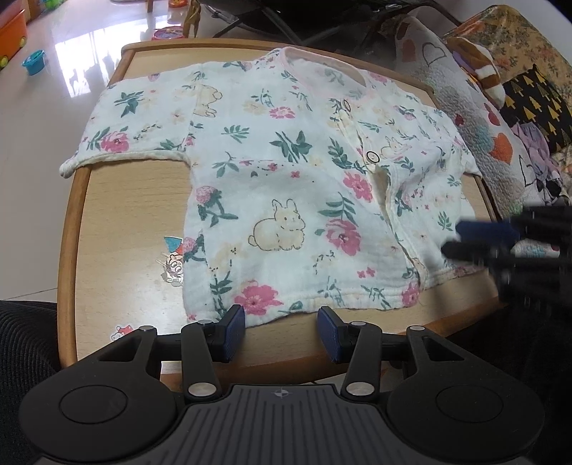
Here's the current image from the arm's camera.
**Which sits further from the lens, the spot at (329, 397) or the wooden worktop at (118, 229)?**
The wooden worktop at (118, 229), I'd say.

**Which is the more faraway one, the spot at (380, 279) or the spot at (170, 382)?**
The spot at (380, 279) is further.

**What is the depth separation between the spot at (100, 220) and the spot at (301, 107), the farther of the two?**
Roughly 71 millimeters farther from the camera.

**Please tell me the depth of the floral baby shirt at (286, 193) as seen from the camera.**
The depth is 193 millimeters.

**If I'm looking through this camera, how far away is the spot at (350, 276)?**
195 millimeters from the camera.

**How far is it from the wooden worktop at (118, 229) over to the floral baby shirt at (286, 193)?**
126 millimeters

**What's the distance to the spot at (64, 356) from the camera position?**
Approximately 123 millimeters.

